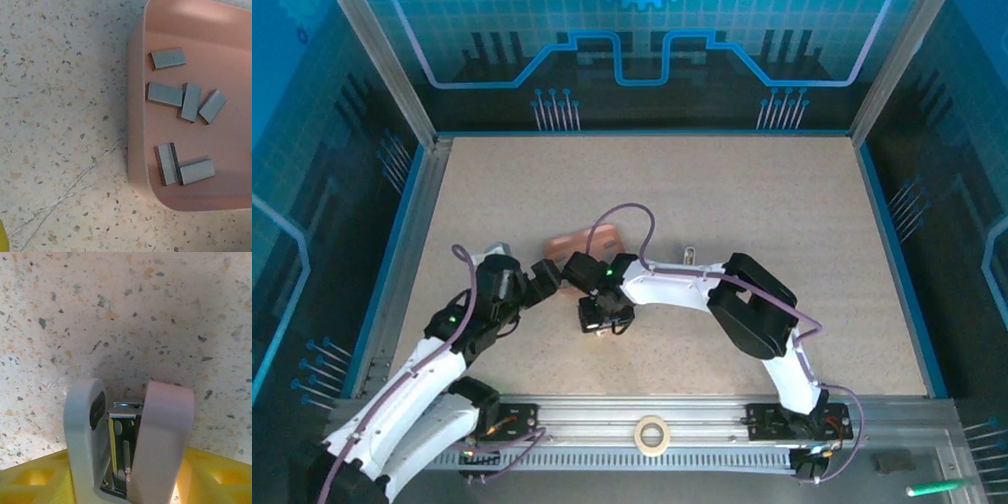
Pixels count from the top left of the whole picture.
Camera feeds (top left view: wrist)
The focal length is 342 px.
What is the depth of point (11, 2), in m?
0.20
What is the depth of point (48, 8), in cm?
21.3
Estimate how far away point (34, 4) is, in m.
0.21
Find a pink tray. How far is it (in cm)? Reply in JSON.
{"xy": [137, 79], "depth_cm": 19.9}
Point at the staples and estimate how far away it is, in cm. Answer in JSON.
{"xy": [191, 102], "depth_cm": 24.0}
